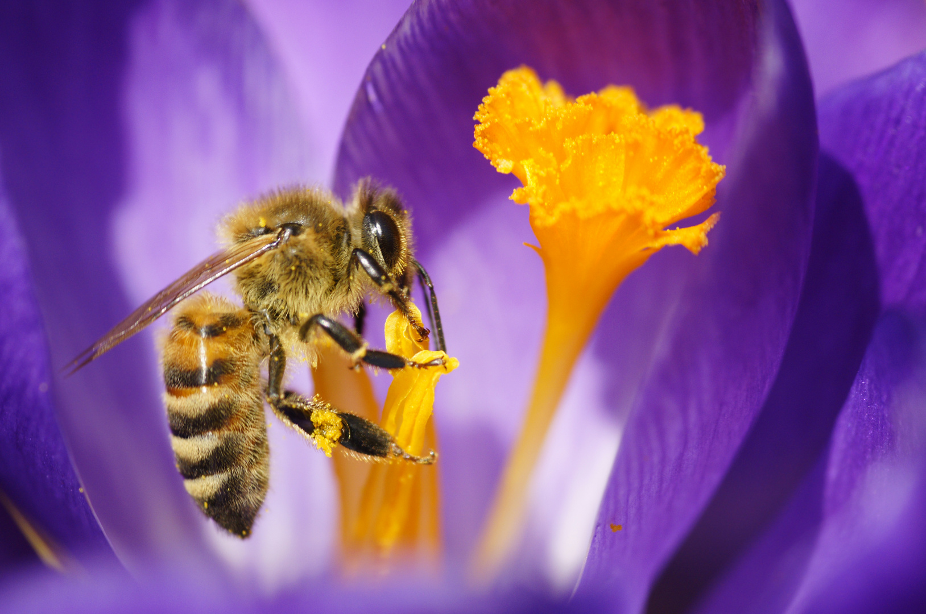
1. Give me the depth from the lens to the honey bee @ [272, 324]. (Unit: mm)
It's roughly 44 mm from the lens.
